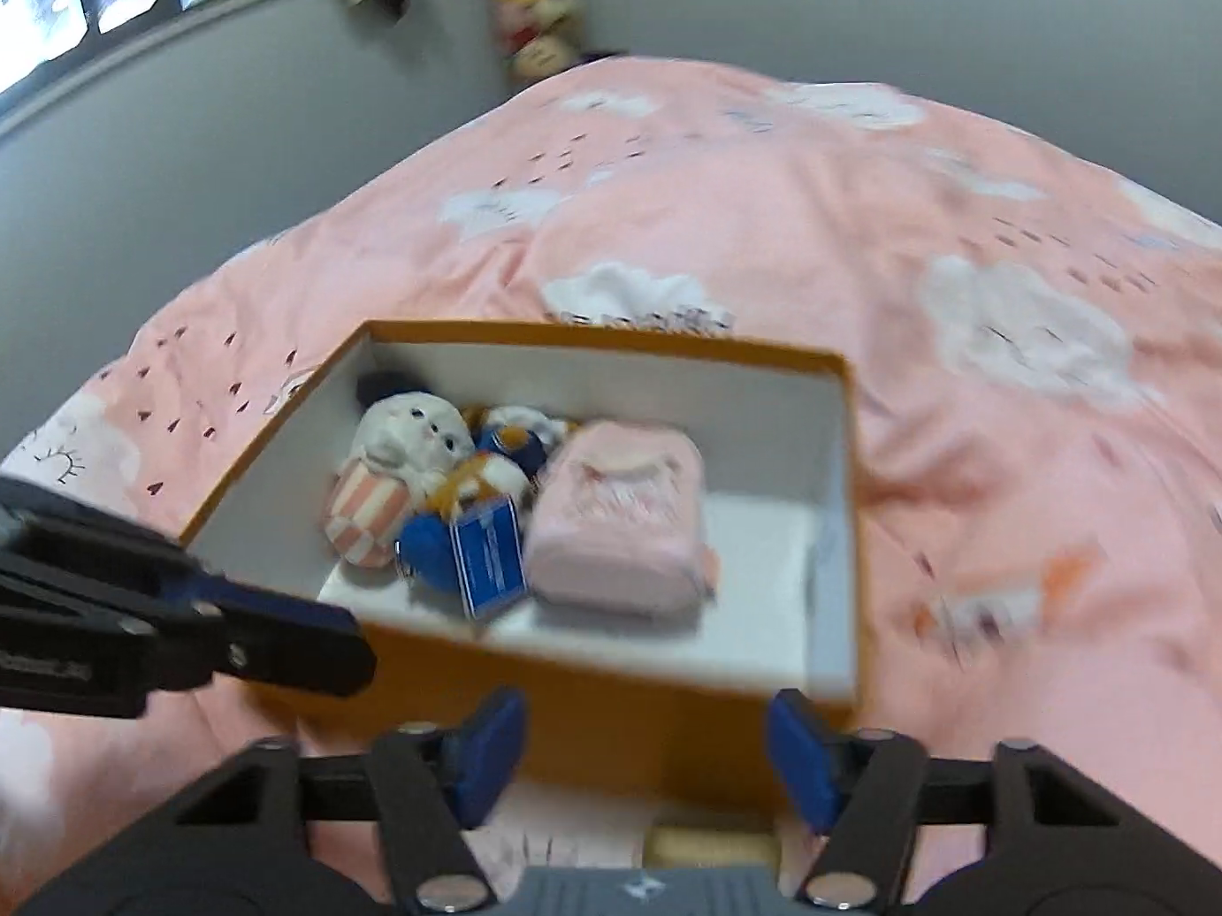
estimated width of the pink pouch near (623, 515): 0.09 m
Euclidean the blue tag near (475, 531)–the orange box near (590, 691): 0.14 m
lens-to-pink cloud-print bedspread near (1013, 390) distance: 0.40 m
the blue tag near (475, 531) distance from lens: 0.33 m
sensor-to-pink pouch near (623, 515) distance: 0.34 m
